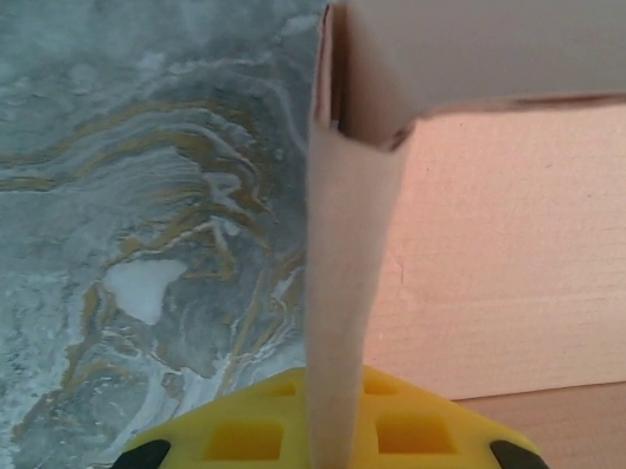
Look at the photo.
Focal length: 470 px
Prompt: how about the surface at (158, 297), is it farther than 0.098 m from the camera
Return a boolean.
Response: true

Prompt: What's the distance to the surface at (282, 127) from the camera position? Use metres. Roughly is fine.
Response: Close to 0.11 m.

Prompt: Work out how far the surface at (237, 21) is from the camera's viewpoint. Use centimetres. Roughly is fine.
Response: I'd say 10 cm.

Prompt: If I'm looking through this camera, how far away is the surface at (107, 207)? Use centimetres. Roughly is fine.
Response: That's 12 cm.

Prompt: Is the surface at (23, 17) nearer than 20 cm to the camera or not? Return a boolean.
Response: true

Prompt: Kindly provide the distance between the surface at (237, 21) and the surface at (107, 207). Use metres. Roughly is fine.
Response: That's roughly 0.05 m.

